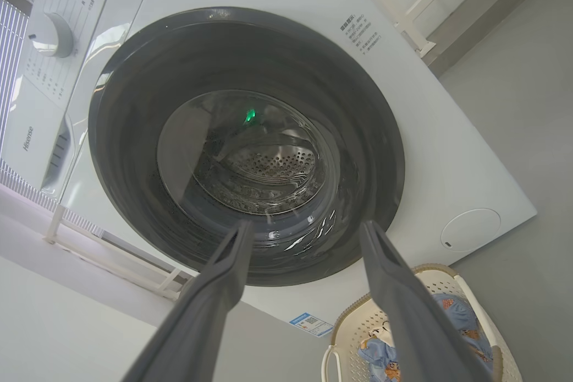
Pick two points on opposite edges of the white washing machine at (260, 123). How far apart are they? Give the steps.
True size ≈ 82.1 cm
Opposite edges: (33, 7), (490, 240)
Apparent size = √((490 − 33)² + (240 − 7)²) = 513 px
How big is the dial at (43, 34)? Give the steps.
True size ≈ 5.8 cm
Opposite edges: (27, 34), (72, 34)
Apparent size = 72 − 27 = 45 px
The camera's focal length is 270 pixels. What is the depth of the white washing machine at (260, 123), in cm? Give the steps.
Depth = focal length × true size / apparent size = 270 × 82.1 / 513 = 43.2 cm
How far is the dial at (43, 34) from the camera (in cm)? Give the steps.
Depth = focal length × true size / apparent size = 270 × 5.8 / 45 = 34.8 cm
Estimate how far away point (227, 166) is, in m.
0.487
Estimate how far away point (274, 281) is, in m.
0.562
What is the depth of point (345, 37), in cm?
33.7
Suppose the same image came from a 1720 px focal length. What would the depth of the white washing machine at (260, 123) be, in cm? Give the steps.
Depth = focal length × true size / apparent size = 1720 × 82.1 / 513 = 275.3 cm
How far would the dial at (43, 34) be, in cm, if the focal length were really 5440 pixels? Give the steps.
Depth = focal length × true size / apparent size = 5440 × 5.8 / 45 = 701.2 cm
